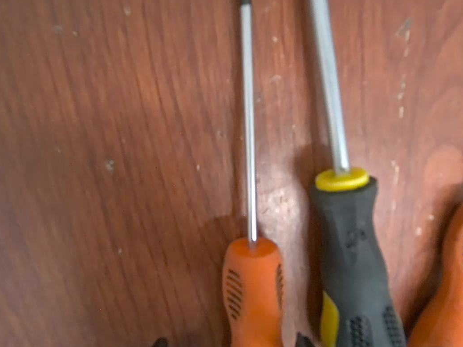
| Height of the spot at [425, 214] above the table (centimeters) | 0.0 |
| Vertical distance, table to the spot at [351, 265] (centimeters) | 1.6 |
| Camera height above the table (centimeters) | 8.5 |
